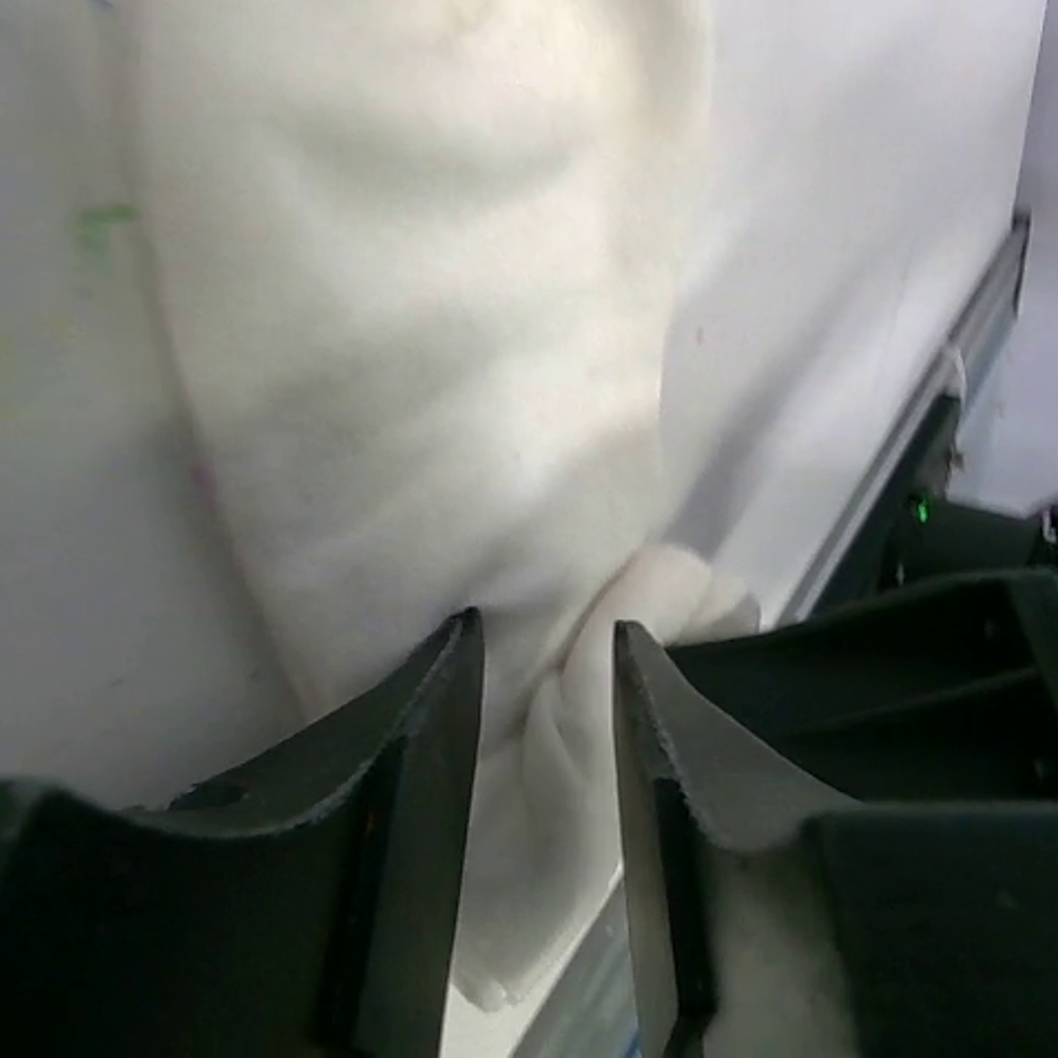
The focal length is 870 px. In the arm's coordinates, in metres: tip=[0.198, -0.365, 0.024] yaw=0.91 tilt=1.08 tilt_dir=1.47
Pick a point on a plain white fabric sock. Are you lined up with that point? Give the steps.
Plain white fabric sock: at (412, 200)
Going straight down, the gripper lands at: (489, 616)
Gap right in the picture: about -0.013 m
Gap up in the picture: about 0.071 m
Picture right, in the arm's axes = (cos(yaw), sin(yaw)) = (cos(0.91), sin(0.91)) = (0.614, 0.790)
Picture up, in the arm's axes = (-sin(yaw), cos(yaw)) = (-0.790, 0.614)
Move = gap right * picture right + gap up * picture up = -0.013 * (0.614, 0.790) + 0.071 * (-0.790, 0.614) = (-0.064, 0.033) m
New position = tip + move = (0.198, -0.365) + (-0.064, 0.033) = (0.134, -0.332) m
Distance to move = sqrt((-0.064)^2 + 0.033^2) = 0.072 m
Lined up (within 0.02 m)? 0.072 >= 0.02, so no
